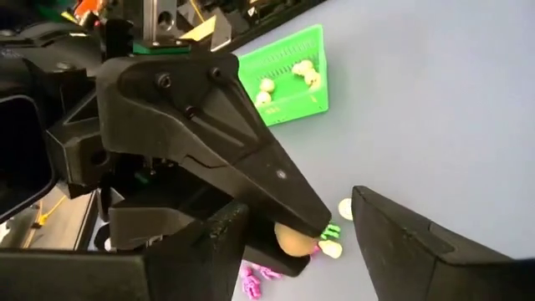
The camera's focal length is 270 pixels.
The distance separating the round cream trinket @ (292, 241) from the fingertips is 23 mm.
